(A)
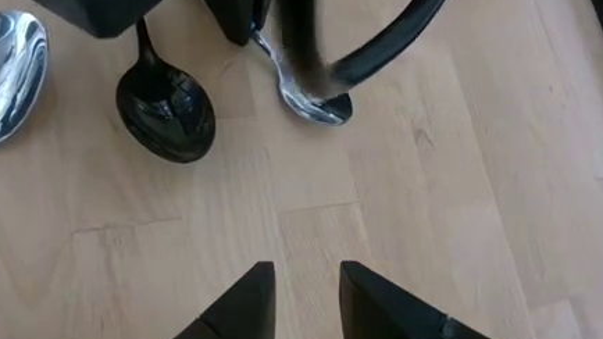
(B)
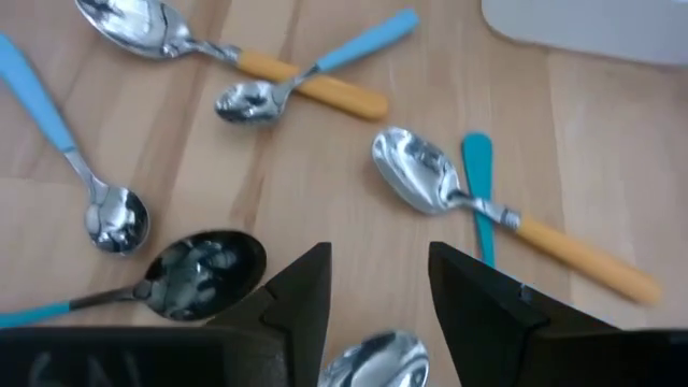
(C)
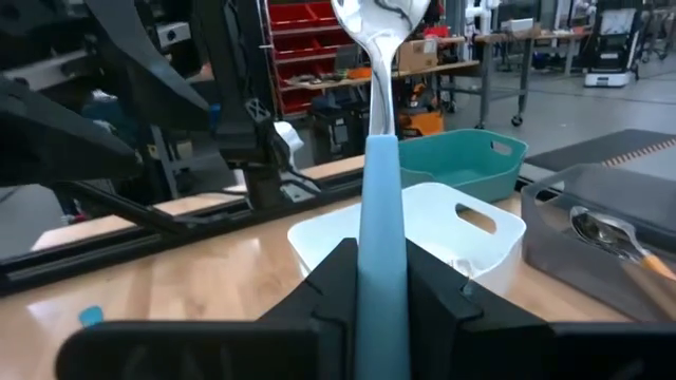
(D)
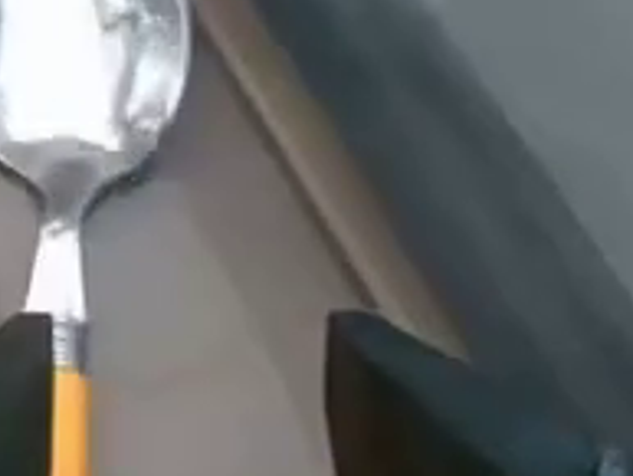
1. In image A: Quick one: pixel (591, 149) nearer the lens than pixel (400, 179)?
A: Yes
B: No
B: No
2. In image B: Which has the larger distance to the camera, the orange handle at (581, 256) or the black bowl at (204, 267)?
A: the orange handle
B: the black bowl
A: the orange handle
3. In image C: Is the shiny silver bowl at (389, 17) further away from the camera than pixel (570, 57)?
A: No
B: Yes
A: No
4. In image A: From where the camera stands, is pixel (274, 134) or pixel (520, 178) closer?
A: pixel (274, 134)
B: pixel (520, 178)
A: pixel (274, 134)
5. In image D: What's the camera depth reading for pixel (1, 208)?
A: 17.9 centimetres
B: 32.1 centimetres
A: 17.9 centimetres
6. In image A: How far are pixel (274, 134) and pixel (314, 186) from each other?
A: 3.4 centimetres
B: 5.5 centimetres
A: 3.4 centimetres
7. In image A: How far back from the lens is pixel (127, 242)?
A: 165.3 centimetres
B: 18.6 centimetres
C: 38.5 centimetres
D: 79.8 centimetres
B: 18.6 centimetres
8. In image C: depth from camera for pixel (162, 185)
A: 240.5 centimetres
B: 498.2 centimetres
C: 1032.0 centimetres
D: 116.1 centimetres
A: 240.5 centimetres
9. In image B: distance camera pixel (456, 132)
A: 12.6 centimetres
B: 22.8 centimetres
B: 22.8 centimetres
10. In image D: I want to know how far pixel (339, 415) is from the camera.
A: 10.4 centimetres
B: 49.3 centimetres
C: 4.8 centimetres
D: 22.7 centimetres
A: 10.4 centimetres
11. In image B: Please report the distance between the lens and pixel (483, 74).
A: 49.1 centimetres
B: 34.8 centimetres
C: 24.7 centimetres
C: 24.7 centimetres
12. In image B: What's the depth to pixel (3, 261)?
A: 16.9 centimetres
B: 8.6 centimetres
A: 16.9 centimetres
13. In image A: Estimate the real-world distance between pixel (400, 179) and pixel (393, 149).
1.8 centimetres
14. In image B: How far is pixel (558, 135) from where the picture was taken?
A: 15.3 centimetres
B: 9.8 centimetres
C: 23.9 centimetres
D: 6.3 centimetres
C: 23.9 centimetres
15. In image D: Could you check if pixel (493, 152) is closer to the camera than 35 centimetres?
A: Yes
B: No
A: Yes
